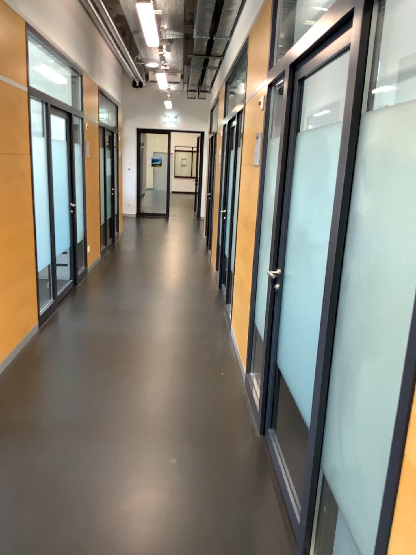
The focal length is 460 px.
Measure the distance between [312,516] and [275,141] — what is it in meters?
1.76

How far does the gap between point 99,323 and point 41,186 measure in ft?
4.57

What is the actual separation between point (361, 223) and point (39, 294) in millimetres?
3673

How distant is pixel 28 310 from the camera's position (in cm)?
370

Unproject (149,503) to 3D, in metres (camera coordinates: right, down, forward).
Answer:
(-0.27, 1.09, 2.15)

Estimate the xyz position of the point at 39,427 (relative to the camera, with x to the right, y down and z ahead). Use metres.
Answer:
(-0.98, 0.91, 2.69)

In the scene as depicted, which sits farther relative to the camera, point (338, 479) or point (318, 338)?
point (318, 338)

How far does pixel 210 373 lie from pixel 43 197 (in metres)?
2.30

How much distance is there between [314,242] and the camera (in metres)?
1.91

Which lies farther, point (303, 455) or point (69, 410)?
point (69, 410)

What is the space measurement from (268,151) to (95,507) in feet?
6.47

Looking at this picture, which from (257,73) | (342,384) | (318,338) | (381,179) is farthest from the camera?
(257,73)

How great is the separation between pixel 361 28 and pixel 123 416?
7.92ft

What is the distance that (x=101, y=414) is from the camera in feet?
9.41

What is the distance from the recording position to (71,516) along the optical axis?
2051mm

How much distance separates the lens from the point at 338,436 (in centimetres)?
154

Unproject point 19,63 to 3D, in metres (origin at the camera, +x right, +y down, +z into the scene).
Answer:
(-1.37, -1.52, 3.35)

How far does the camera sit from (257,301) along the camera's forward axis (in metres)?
3.18

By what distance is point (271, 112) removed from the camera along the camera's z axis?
2.46 meters

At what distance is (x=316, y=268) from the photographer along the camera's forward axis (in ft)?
6.15

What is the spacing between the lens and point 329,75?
10.8 ft

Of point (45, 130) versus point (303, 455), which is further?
point (45, 130)

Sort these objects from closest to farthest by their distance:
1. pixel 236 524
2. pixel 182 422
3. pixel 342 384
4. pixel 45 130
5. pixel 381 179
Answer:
pixel 381 179 < pixel 342 384 < pixel 236 524 < pixel 182 422 < pixel 45 130
